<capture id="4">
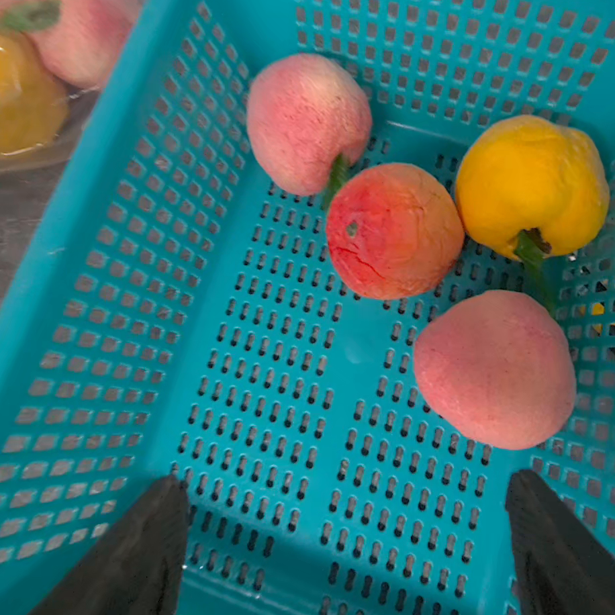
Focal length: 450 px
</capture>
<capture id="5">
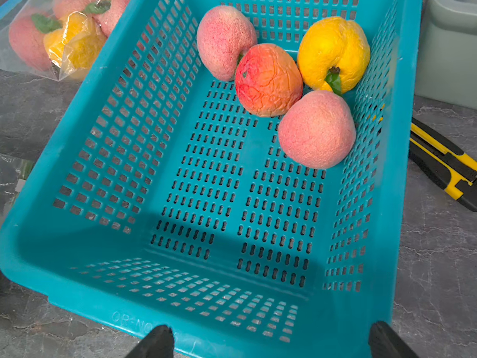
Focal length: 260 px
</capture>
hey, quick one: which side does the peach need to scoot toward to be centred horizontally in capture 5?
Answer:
left
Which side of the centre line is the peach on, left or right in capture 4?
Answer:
right
